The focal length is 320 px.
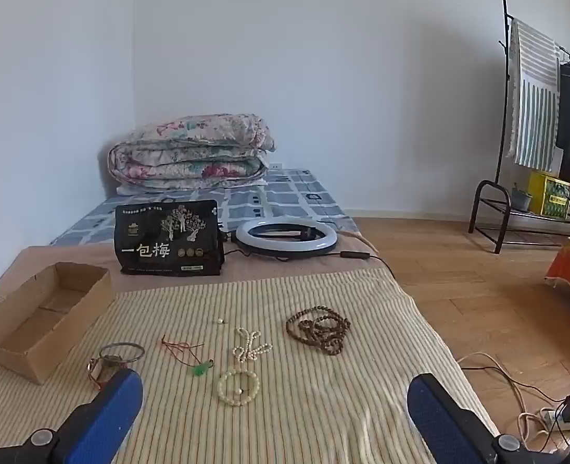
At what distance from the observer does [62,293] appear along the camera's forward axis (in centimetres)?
54.1

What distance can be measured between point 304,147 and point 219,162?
25.31 inches

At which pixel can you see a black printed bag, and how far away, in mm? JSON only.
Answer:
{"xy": [170, 239], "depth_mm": 640}

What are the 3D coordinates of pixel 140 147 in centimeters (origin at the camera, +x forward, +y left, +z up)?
(128.0, 62.3, 38.7)

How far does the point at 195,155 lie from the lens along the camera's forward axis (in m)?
1.35

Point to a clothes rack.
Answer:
(556, 124)

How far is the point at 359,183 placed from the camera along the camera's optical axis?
1969 millimetres

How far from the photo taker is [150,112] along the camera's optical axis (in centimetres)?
167.4

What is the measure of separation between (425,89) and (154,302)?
196.9cm

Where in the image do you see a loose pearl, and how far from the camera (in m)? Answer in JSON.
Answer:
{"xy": [220, 321], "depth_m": 0.497}

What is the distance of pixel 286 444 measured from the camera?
0.964 ft

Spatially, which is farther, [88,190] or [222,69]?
[222,69]

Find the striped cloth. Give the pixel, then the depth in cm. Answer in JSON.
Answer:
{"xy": [269, 437], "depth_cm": 30.3}

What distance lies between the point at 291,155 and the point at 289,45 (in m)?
0.67

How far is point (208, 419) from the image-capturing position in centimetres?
32.1

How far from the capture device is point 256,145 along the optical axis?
1.33 meters

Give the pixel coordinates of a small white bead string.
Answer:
[247,351]

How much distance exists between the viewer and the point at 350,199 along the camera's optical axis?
6.583ft

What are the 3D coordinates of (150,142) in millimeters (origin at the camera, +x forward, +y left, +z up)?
(1267, 570, 404)

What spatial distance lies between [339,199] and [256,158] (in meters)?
0.78

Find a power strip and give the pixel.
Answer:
(569, 418)

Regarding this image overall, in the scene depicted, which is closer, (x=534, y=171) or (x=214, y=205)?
(x=214, y=205)

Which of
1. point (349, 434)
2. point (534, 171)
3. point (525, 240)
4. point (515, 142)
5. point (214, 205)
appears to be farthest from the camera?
point (525, 240)
